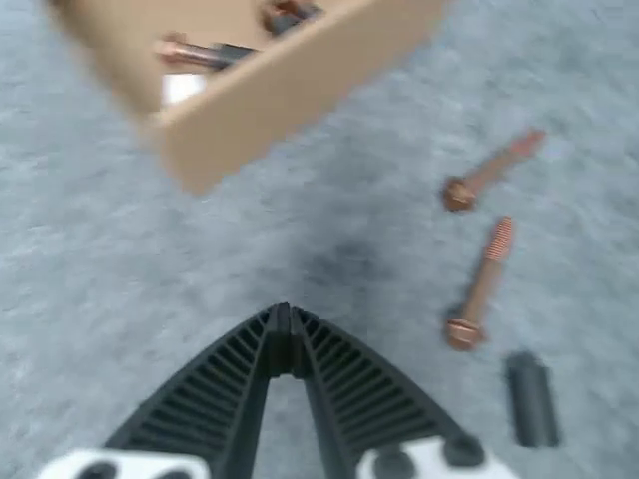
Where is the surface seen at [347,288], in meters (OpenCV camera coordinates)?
(0.015, 0.025, 0.229)

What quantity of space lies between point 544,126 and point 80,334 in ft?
0.91

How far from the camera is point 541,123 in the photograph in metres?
0.27

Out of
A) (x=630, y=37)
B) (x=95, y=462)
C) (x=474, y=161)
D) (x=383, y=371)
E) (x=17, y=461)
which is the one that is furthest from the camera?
(x=630, y=37)

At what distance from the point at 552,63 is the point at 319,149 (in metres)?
0.16

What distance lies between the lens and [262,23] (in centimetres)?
29.0

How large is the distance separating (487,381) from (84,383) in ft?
0.62

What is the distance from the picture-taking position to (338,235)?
0.24 m

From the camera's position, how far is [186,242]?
23.6cm

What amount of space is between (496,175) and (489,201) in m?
0.01

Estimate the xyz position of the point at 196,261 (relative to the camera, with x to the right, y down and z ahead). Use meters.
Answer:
(-0.063, 0.011, 0.232)

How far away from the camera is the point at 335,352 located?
10.8 cm

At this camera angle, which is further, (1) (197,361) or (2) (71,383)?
(2) (71,383)

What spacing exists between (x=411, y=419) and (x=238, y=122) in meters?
0.17

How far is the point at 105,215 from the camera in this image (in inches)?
9.49

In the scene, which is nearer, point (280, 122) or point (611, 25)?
point (280, 122)

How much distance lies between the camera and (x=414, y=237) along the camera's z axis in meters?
0.24

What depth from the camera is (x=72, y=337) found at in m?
0.22

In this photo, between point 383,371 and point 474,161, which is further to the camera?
point 474,161

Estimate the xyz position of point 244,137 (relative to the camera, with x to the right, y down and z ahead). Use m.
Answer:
(-0.038, -0.053, 0.231)

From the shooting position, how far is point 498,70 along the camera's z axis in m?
0.28

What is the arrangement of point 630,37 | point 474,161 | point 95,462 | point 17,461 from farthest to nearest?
point 630,37 > point 474,161 > point 17,461 > point 95,462
